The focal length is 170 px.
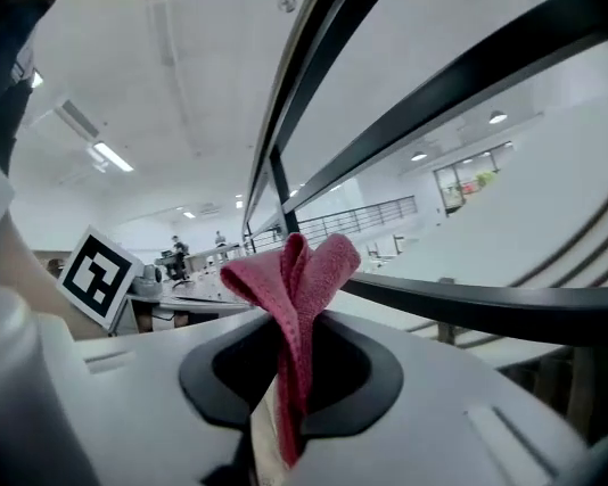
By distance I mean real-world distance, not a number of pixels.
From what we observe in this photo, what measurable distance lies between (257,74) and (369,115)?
319.3 centimetres

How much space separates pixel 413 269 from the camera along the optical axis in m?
1.691

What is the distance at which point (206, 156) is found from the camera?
12.239 ft

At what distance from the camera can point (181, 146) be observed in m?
2.998

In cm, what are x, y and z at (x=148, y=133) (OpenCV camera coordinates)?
(-302.1, -204.7, 220.9)

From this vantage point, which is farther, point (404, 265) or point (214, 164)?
point (214, 164)

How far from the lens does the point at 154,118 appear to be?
1970 mm

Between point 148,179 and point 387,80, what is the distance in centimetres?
619.4

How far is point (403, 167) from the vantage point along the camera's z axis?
21.391 feet

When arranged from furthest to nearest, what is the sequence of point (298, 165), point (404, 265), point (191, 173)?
point (298, 165) → point (191, 173) → point (404, 265)

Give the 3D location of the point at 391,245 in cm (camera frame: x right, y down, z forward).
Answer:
(461.0, 17.6, 861.3)

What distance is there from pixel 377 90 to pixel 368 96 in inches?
10.12

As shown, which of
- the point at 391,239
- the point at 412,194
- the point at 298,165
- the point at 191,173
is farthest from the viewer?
the point at 391,239

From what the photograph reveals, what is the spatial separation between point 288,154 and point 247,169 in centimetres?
122.7

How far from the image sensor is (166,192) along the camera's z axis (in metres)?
3.577

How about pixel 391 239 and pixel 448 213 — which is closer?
pixel 448 213

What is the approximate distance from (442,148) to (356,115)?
9.310 ft

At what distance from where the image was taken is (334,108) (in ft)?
11.200

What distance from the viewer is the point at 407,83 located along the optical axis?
2619mm

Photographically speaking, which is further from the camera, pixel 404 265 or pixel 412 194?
pixel 412 194

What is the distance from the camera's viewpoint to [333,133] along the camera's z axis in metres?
4.446

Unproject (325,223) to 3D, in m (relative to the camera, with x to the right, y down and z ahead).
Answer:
(0.663, -0.605, 5.341)

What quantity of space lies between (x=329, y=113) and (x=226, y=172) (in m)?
3.084
